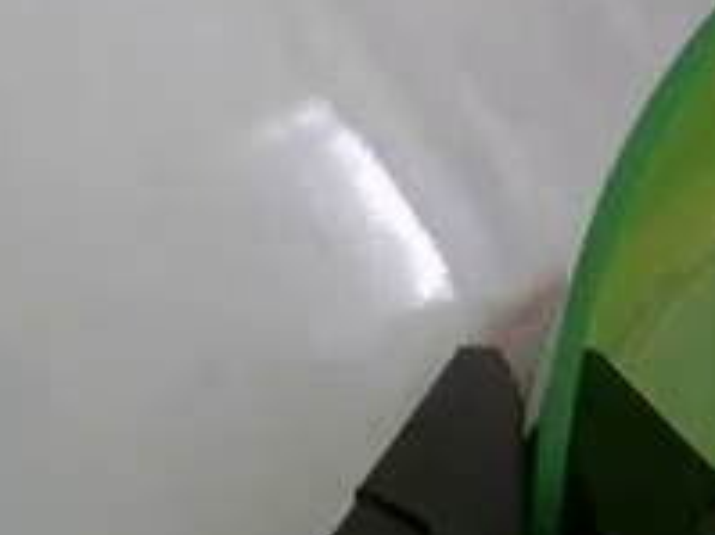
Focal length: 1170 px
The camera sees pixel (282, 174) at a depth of 33.0 centimetres.
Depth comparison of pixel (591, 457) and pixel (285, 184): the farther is pixel (285, 184).
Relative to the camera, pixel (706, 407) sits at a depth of 14.3 centimetres.
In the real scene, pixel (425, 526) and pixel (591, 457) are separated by 1.7 centimetres, point to point.
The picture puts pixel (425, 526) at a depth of 7.1 centimetres.
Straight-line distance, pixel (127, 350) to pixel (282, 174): 6.5 centimetres.
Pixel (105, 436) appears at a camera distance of 31.8 centimetres.
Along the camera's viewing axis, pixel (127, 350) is 32.2 centimetres out.
